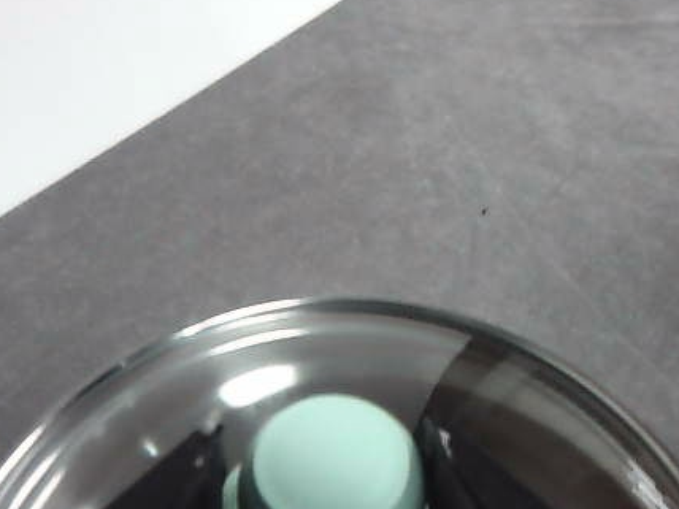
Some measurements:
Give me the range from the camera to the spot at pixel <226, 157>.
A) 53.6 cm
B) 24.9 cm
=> A)
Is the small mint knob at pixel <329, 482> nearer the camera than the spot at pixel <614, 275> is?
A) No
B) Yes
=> B)
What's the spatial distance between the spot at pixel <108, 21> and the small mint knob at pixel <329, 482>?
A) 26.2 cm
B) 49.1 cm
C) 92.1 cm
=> B)
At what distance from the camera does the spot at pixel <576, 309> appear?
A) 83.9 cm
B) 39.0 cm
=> B)
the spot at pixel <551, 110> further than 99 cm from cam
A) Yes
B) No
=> B)
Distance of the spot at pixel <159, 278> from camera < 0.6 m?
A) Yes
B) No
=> A)
